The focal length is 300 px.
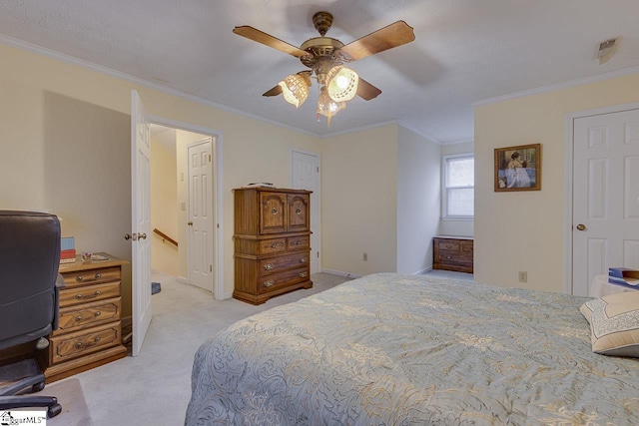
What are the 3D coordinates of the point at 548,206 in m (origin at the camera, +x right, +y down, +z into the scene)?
(2.47, -0.08, 3.18)

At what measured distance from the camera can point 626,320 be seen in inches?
39.1

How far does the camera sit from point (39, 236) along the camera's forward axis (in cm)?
132

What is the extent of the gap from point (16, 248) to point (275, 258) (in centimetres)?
263

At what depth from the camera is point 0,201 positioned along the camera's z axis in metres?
2.20

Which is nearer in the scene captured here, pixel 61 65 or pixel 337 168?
pixel 61 65

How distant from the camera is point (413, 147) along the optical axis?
482cm

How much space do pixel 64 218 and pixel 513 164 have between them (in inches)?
177

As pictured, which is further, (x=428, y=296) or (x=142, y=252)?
(x=142, y=252)

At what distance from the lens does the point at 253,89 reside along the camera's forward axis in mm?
3166

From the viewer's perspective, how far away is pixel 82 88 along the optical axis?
2580 mm

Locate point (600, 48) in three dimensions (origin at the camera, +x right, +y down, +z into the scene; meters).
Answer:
(2.25, -1.32, 2.36)

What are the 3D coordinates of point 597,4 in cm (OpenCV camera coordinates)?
(175, -131, 185)

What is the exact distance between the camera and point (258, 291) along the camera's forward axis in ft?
11.5

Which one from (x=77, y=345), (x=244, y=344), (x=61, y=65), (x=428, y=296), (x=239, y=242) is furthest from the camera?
(x=239, y=242)

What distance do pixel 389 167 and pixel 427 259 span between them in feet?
6.62

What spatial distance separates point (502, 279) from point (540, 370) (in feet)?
9.86

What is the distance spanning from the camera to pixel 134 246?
2.27m

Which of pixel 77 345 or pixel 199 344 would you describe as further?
pixel 199 344

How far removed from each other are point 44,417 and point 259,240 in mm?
2276

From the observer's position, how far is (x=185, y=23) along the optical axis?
80.3 inches

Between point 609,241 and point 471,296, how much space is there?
235 centimetres

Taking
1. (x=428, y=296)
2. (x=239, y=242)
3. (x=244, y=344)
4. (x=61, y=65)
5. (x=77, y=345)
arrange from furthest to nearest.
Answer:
(x=239, y=242)
(x=61, y=65)
(x=77, y=345)
(x=428, y=296)
(x=244, y=344)
